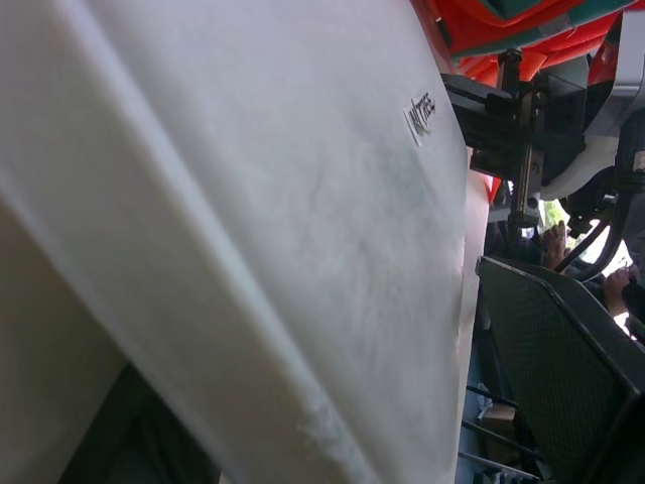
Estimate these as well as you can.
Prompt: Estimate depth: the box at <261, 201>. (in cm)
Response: Approx. 5.9 cm.

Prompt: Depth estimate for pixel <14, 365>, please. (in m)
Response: Approx. 0.060 m.

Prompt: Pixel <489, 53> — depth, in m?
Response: Approx. 0.281 m.

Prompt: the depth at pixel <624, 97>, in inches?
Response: Approx. 6.1 in.

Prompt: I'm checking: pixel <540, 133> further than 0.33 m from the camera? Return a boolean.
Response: False

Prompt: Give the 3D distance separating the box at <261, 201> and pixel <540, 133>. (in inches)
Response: Approx. 7.2 in.

